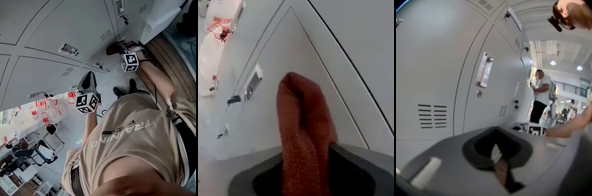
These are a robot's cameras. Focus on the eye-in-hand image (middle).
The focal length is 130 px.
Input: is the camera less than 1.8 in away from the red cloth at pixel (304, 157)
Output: Nope.
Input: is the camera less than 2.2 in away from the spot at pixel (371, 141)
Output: Nope.
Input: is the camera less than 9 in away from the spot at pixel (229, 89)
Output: Nope.
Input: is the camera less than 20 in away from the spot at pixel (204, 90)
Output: Nope.
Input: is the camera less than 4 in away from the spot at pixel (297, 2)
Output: Nope.
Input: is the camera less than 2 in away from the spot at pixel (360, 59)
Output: Nope.
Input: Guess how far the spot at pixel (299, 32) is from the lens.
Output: 7.1 in.
